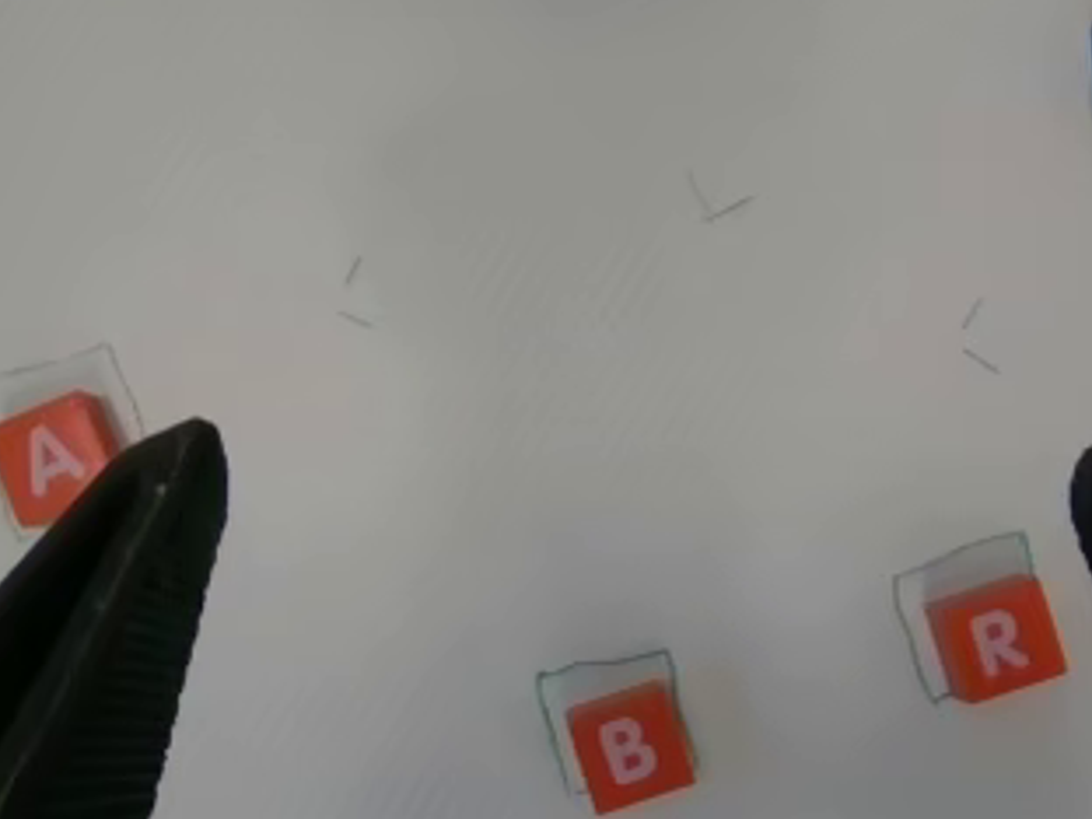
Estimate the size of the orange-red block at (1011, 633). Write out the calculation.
Physical span ~ 3.3 cm
Endpoints: (939, 656), (1053, 621)
Span in pixels = sqrt((1053 - 939)**2 + (656 - 621)**2) = 119 px
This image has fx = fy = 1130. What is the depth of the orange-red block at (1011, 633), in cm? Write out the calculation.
Distance from the camera = focal length * physical span / span in pixels = 1130 * 3.3 / 119 = 31.3 cm
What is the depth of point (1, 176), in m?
0.326
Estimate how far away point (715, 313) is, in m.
0.333
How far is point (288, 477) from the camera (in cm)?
32.8
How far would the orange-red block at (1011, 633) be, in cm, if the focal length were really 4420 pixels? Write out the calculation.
Distance from the camera = focal length * physical span / span in pixels = 4420 * 3.3 / 119 = 122.6 cm
